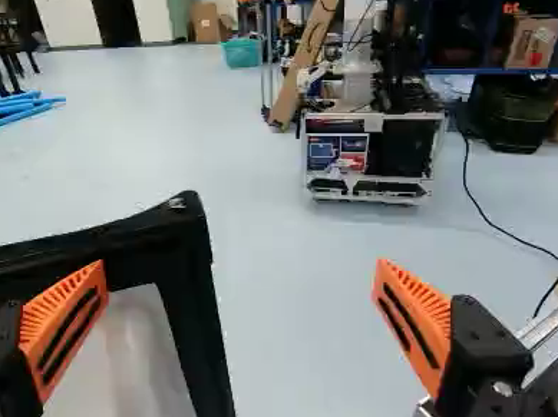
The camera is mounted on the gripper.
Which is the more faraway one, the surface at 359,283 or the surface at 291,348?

the surface at 359,283

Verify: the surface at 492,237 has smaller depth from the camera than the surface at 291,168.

yep

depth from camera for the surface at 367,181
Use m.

1.59 metres

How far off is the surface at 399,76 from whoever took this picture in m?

1.50 metres

